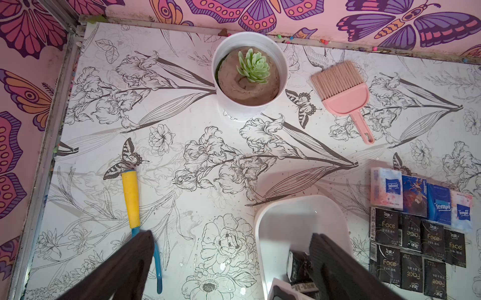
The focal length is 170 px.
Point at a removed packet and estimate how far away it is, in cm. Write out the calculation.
Pixel: (416, 242)
Opposite edges: (399, 232), (420, 232)
Size in the image = 420 − 399 = 21 px
Real size ≈ 4.0 cm
Depth = focal length × real size ÷ size in the image = 170 × 4.0 ÷ 21 = 32.4 cm
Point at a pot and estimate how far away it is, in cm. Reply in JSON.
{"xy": [250, 78], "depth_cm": 27.5}
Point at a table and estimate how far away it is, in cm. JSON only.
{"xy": [194, 117], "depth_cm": 37.6}
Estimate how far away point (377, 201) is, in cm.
34.9
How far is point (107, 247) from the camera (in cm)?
31.9
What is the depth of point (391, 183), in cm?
35.2
